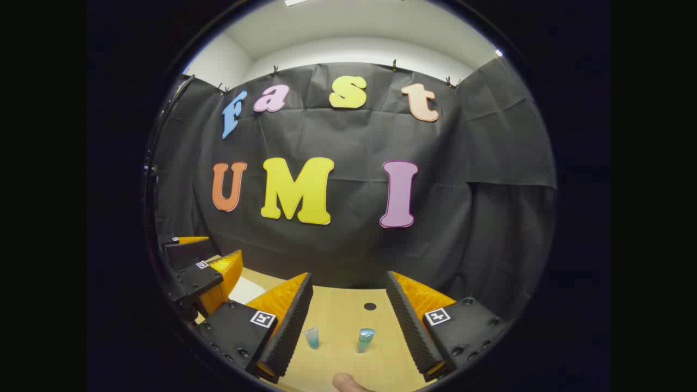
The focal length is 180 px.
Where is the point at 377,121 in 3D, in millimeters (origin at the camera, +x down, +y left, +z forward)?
(-472, -148, 715)

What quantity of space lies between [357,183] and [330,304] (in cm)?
60.8

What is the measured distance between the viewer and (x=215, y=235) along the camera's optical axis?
883 millimetres

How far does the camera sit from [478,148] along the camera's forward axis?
68.8cm

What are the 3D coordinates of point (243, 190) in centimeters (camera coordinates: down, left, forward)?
(-12.9, 52.7, 82.1)

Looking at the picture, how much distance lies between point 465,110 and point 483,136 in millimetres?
224

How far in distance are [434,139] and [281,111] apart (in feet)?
2.524

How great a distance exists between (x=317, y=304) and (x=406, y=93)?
4.023 feet

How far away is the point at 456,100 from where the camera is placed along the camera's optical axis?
26.89 inches

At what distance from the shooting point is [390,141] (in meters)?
0.722

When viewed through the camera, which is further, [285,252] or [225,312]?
[285,252]

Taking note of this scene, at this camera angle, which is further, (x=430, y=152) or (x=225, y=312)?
(x=430, y=152)

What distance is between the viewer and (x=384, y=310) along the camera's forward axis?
26.34 inches

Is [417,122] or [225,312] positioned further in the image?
[417,122]

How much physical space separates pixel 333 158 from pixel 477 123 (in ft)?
2.666

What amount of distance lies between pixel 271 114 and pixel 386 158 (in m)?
0.645

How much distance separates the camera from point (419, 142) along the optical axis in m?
0.708

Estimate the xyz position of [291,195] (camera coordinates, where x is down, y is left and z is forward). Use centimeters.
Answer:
(-8.6, 23.7, 77.3)

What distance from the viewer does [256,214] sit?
0.809 metres

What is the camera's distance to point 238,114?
2.601ft

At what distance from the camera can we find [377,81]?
2.263 feet
